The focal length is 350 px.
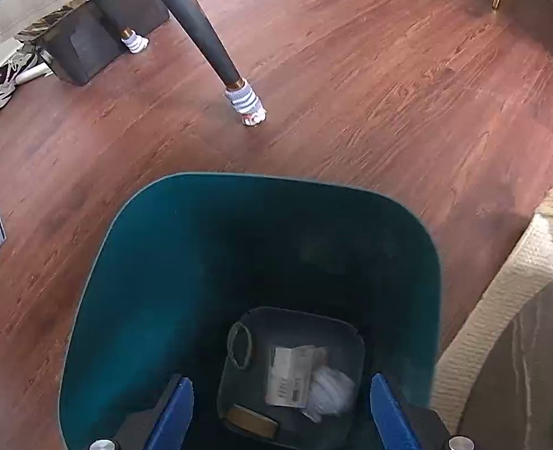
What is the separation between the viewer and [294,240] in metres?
0.30

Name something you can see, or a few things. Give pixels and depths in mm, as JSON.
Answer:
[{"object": "teal trash bin", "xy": [144, 300], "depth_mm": 280}, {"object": "dark leg", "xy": [196, 18], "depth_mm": 443}, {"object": "crumpled white paper ball", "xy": [331, 392], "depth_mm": 378}, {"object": "paper slip", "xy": [291, 377], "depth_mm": 400}]

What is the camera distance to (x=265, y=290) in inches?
16.90

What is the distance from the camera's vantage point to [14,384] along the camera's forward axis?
1.589 feet

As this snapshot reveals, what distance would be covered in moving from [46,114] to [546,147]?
1245 mm

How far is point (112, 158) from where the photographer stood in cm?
68.0

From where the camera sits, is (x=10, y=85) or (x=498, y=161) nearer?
(x=498, y=161)

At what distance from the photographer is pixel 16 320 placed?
54.5 centimetres

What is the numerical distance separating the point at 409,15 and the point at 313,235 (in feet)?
2.76

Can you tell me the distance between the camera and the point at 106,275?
0.23 m

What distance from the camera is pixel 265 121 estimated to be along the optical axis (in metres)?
0.65

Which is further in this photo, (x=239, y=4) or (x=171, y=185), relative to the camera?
(x=239, y=4)

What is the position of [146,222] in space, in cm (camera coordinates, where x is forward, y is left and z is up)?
(25.8, 9.9, 0.4)

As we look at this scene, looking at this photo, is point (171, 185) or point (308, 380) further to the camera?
point (308, 380)

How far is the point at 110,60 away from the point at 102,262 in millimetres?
908

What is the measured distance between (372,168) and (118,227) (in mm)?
434

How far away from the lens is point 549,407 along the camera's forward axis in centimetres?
24.3

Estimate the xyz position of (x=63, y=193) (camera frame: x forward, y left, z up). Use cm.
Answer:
(66.5, 45.8, 8.5)
